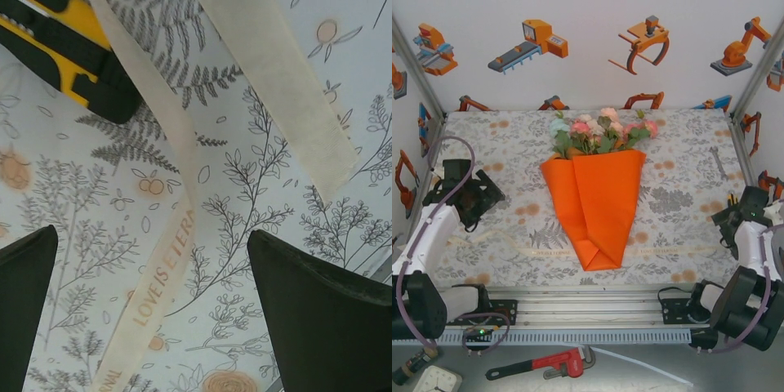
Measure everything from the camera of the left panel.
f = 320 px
the yellow-and-black utility knife @ x=56, y=49 offset left or right of the gripper (centimetres; count right as positive):
-4
remaining stroke from fingertips to the yellow-and-black utility knife @ x=56, y=49 (centimetres):
6
